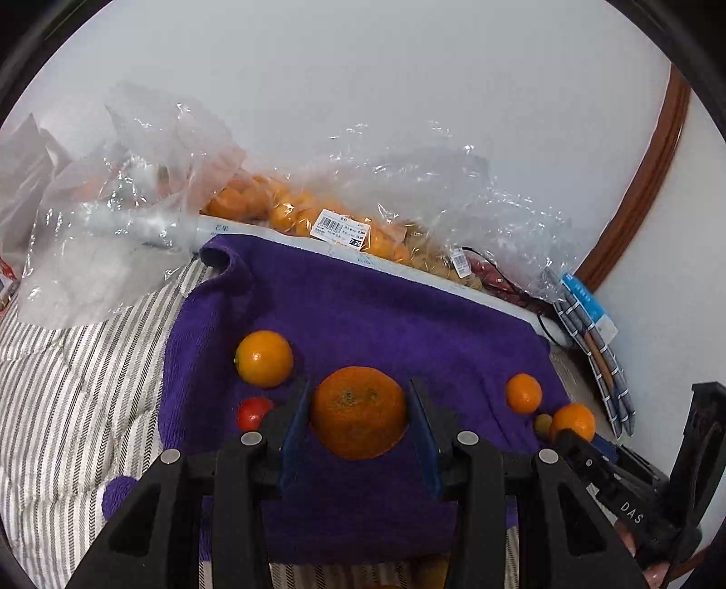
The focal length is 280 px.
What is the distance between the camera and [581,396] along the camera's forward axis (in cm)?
31.3

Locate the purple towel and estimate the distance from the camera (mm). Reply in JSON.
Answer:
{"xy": [363, 308], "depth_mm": 238}

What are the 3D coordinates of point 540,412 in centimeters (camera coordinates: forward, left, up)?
(23.1, -18.8, -10.1)

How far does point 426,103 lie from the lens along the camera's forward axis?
0.929 feet

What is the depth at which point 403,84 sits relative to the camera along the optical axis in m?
0.26

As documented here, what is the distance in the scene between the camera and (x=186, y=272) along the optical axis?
0.20 m

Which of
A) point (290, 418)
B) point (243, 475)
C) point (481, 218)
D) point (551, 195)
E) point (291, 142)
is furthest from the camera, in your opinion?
point (551, 195)

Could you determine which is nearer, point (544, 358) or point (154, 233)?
point (154, 233)

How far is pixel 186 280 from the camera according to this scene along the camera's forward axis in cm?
19.7

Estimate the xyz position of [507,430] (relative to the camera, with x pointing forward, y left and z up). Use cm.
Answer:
(20.2, -12.9, -10.1)

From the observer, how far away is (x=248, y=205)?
268 mm

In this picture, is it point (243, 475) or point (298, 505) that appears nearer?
point (243, 475)

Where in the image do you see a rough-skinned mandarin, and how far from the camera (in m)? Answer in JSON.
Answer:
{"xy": [358, 412], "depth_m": 0.099}

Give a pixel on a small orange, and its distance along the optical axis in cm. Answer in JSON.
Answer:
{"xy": [524, 393], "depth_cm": 21.5}

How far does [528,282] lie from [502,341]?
0.13 meters

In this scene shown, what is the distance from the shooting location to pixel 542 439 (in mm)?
203

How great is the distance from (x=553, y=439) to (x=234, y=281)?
26.1 cm

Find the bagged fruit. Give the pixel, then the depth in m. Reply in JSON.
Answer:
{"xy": [290, 211], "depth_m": 0.283}

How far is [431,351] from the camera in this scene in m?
0.24

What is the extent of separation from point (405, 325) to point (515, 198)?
280mm

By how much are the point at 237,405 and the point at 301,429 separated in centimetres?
7.3
